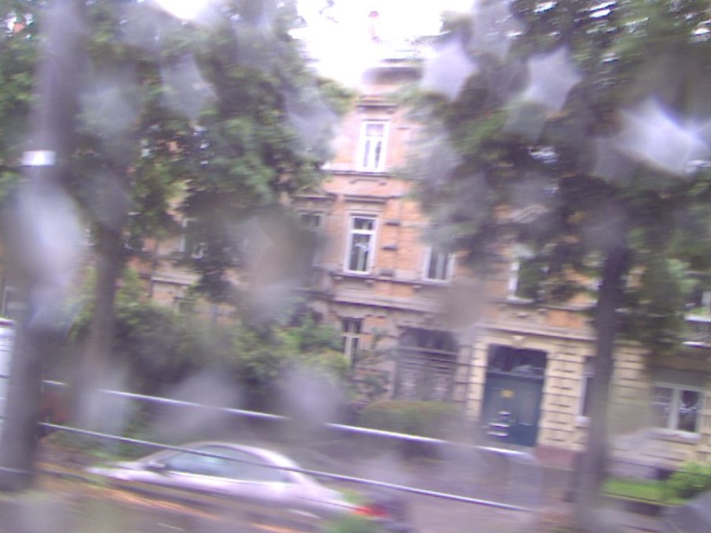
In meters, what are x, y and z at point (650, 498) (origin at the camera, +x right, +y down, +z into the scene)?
(7.67, 5.77, 21.30)

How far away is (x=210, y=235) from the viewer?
1946 centimetres

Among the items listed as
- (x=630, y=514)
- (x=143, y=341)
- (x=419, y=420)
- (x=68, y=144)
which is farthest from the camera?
(x=143, y=341)

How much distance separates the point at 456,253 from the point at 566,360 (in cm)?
1515

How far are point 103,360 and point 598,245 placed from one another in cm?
1116

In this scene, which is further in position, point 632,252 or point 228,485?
point 632,252

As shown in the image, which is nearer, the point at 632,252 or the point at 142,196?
the point at 632,252

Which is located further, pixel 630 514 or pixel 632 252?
pixel 630 514

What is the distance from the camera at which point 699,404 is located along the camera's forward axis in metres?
30.6

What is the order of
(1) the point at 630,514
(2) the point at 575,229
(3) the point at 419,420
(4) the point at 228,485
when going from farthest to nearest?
1. (3) the point at 419,420
2. (1) the point at 630,514
3. (2) the point at 575,229
4. (4) the point at 228,485

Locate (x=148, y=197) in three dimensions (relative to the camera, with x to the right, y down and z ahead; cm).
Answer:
(-607, -190, 2592)

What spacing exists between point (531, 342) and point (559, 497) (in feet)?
26.7

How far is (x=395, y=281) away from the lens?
3057 cm

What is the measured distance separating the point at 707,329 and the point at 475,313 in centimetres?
754

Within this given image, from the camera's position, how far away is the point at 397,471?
865 inches

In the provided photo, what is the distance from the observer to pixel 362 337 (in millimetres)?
30776

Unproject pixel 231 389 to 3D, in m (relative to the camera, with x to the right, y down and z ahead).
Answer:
(-3.57, 3.43, 24.52)

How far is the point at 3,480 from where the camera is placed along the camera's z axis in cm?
717

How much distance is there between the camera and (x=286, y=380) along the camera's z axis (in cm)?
2433

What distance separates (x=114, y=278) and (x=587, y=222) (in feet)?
34.4

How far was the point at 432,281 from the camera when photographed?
3012cm

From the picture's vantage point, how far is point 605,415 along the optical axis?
14681 millimetres

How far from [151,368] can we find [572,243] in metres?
13.5
